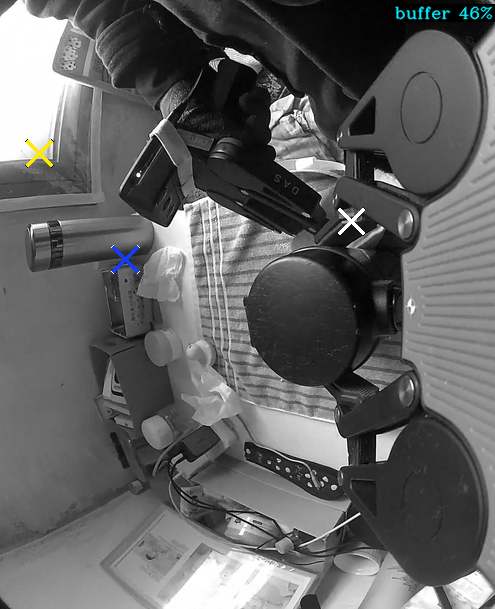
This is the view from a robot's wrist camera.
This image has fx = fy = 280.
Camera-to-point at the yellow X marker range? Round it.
~41 centimeters
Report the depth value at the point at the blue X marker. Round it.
~53 centimeters
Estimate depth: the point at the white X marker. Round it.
~10 centimeters
